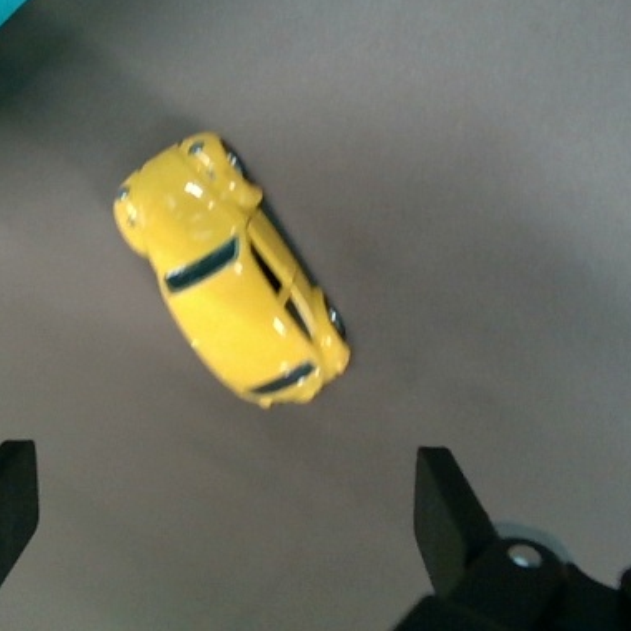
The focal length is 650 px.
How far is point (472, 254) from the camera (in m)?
0.234
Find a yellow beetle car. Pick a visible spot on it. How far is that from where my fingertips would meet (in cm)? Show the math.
Where the fingertips would meet: at (227, 482), depth ~ 16.4 cm
Yellow beetle car: at (246, 303), depth ~ 21.6 cm
Ahead = object depth - fingertip depth = 21.6 - 16.4 = 5.2 cm
Right of the fingertips ~ 0.3 cm
Down from the fingertips ~ -4.1 cm
Distance = sqrt(ahead**2 + right**2 + down**2) = sqrt(5.2**2 + 0.3**2 + (-4.1)**2) = 6.6 cm
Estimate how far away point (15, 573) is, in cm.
31.1
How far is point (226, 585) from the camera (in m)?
0.299
